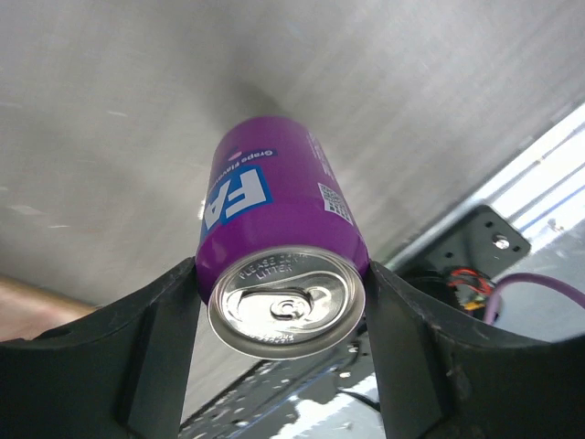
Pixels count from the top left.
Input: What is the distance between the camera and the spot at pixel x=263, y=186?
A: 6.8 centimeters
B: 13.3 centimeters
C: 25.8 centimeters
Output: B: 13.3 centimeters
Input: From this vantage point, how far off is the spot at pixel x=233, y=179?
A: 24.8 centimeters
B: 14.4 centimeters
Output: B: 14.4 centimeters
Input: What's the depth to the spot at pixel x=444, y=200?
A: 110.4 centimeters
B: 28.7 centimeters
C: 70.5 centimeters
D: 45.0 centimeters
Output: B: 28.7 centimeters
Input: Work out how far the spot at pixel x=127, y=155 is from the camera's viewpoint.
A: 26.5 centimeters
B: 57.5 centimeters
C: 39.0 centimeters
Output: A: 26.5 centimeters
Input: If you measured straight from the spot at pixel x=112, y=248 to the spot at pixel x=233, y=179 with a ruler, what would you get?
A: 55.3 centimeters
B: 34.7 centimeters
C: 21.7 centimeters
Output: C: 21.7 centimeters
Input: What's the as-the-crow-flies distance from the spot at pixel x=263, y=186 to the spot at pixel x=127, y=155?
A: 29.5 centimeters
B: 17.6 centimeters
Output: B: 17.6 centimeters
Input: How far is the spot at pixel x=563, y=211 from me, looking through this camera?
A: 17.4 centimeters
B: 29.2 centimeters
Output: B: 29.2 centimeters
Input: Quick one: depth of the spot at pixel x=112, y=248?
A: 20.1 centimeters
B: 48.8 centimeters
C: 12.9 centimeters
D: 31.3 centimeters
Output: D: 31.3 centimeters
